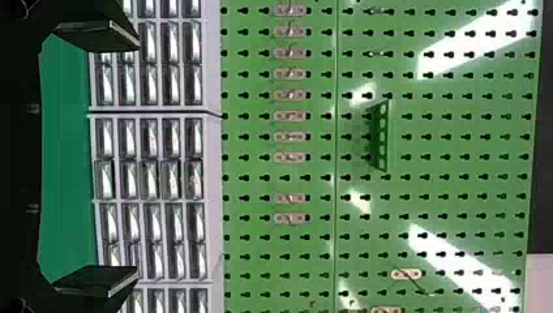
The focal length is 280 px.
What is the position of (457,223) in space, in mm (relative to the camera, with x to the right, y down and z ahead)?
(451, 162, 703)

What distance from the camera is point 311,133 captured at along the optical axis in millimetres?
682

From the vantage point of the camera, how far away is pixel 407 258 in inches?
27.81

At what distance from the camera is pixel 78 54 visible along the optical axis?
0.501 m

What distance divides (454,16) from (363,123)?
13.20 inches

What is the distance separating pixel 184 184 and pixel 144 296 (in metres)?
0.233

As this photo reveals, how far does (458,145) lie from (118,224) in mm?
782

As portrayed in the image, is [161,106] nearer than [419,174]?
Yes

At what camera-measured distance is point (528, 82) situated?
2.230ft

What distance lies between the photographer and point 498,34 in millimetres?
671

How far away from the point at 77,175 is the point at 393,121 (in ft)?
2.075

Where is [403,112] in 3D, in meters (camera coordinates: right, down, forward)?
(0.305, -0.113, 0.681)

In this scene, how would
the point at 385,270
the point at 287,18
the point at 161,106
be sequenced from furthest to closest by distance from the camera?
the point at 385,270 > the point at 287,18 > the point at 161,106

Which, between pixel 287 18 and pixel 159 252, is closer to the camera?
pixel 159 252

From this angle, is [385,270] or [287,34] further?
[385,270]

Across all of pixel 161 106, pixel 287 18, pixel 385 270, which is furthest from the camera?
pixel 385 270

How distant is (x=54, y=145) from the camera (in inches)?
17.37

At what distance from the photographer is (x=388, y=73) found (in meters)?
0.685

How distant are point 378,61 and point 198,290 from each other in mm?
643

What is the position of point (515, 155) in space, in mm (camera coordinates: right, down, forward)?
(591, -8, 692)

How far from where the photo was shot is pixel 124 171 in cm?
52.7

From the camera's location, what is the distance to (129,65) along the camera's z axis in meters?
0.518

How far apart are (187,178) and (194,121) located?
0.106 metres
